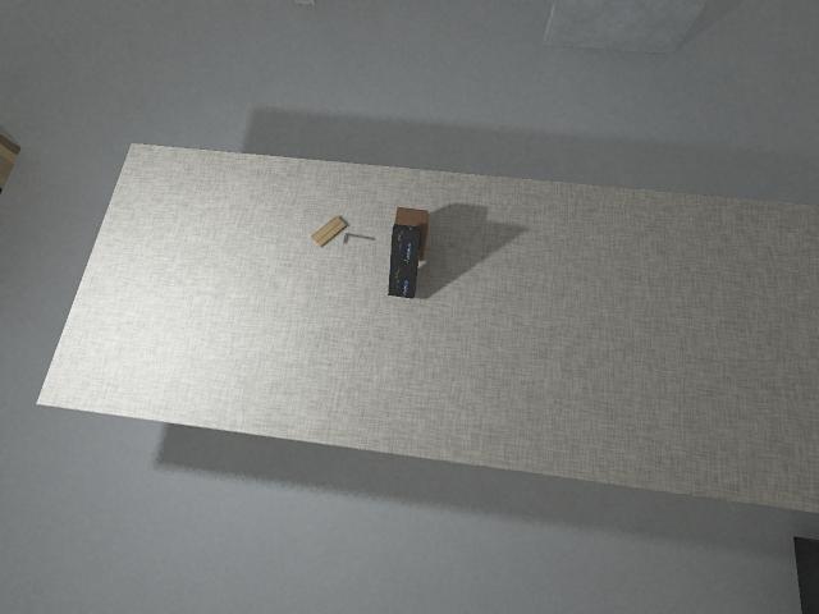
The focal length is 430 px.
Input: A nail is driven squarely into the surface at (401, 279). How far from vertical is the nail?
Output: Approximately 46 degrees.
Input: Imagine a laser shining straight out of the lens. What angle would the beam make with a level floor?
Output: Approximately 73 degrees.
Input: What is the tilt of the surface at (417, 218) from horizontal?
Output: Approximately 0 degrees.
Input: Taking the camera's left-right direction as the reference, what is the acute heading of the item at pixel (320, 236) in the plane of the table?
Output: Approximately 43 degrees.
